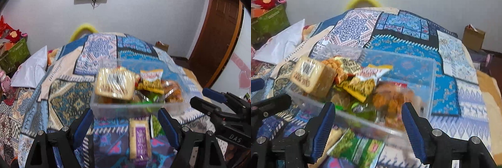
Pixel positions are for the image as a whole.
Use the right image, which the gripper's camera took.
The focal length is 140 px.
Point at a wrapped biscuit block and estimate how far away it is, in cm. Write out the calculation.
Pixel: (314, 75)
Edges: (305, 92), (320, 62)
Size in pixels = sqrt((320 - 305)^2 + (92 - 62)^2) = 34 px
Physical size: about 5.4 cm
Distance from the camera = focal length * physical size / size in pixels = 140 * 5.4 / 34 = 22.2 cm
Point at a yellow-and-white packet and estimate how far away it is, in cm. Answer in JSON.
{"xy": [371, 75], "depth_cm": 23.2}
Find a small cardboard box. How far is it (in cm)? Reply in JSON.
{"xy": [472, 37], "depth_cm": 92.1}
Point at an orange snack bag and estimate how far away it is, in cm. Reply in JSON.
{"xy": [391, 100], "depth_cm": 19.2}
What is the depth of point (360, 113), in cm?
20.8
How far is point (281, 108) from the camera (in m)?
0.12
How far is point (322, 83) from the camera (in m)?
0.21
